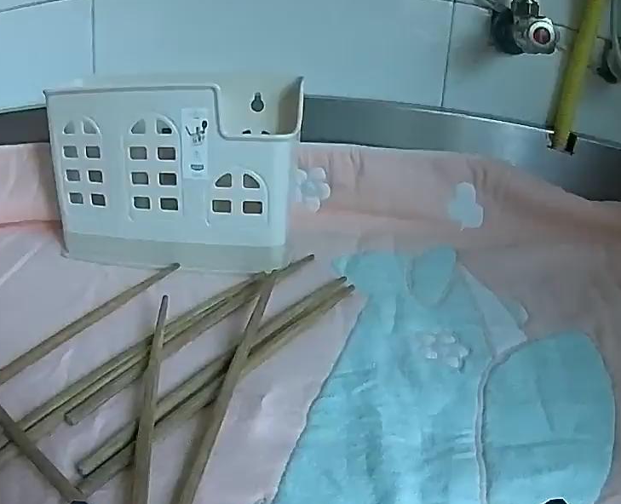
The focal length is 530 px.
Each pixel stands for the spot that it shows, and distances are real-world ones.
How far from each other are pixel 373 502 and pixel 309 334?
0.439ft

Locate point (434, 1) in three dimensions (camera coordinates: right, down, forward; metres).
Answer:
(0.110, -0.236, 0.437)

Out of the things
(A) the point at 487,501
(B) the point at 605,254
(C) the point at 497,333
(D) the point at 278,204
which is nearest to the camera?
(A) the point at 487,501

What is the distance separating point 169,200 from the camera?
0.372m

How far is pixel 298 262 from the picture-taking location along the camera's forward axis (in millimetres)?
410

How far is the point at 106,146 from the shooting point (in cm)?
36.1

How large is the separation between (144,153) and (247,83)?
0.097 metres

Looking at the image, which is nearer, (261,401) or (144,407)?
(144,407)

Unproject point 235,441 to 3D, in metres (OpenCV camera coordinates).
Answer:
(-0.036, 0.090, 0.238)

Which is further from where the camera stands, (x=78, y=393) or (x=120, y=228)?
(x=120, y=228)

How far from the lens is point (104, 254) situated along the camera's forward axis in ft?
1.309

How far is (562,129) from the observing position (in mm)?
465

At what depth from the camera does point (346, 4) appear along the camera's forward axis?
0.440 m

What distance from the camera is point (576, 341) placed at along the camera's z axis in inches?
13.12

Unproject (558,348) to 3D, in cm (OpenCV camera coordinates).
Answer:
(16.9, 6.0, 32.5)

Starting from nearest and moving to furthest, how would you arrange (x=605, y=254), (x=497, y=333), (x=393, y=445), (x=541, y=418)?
(x=393, y=445) < (x=541, y=418) < (x=497, y=333) < (x=605, y=254)

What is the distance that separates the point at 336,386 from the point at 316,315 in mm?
72

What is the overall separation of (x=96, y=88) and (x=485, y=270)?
0.338m

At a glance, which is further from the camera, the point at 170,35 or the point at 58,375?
the point at 170,35

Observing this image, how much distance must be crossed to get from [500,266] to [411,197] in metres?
0.102

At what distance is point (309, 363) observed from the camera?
0.976ft

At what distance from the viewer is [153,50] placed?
45.6cm

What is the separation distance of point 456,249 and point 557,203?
4.43 inches
